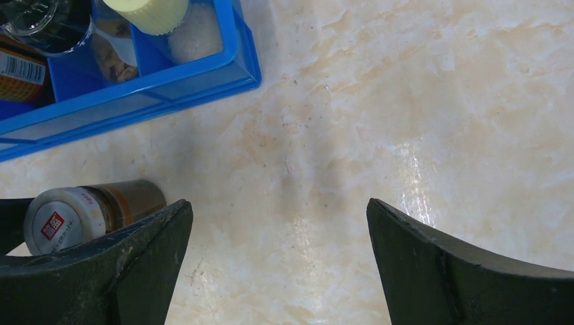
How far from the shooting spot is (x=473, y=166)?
0.817 ft

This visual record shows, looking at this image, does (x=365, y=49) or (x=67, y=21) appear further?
(x=365, y=49)

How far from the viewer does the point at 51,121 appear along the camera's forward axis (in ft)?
0.816

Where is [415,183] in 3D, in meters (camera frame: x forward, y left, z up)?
(0.258, -0.114, -0.017)

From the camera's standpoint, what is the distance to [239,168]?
287 mm

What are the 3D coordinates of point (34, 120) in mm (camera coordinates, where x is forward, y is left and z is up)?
(227, 199, 34)

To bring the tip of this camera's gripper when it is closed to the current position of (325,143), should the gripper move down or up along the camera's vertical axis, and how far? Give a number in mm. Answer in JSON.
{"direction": "up", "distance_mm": 40}

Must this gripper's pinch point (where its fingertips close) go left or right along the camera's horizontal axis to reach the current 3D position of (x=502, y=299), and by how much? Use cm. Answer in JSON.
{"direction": "right", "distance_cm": 4.7}

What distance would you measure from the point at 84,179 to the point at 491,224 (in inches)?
15.96

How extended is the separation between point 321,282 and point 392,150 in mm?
138

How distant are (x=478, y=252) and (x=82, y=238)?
238 millimetres

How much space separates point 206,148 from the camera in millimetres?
293

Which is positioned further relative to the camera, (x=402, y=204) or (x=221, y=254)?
(x=221, y=254)

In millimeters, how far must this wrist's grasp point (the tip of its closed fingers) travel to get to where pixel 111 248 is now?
81

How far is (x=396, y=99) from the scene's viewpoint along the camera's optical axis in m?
0.260

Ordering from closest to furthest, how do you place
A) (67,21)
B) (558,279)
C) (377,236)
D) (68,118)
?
(558,279)
(377,236)
(67,21)
(68,118)

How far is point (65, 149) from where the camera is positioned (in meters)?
0.323

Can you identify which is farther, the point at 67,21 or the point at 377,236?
the point at 67,21

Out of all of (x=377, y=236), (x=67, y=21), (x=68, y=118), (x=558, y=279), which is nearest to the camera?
(x=558, y=279)

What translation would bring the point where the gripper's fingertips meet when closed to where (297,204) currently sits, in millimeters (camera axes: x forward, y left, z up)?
(128, -14, -18)

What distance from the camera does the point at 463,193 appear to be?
251 millimetres

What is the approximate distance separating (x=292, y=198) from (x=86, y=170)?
0.757 ft

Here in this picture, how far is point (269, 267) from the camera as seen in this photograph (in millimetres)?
283

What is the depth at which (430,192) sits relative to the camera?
25.5 centimetres

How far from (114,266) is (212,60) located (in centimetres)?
15.7

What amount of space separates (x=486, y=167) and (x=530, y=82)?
0.256 ft

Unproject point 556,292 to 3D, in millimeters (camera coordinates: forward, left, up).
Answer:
(47, -44, -21)
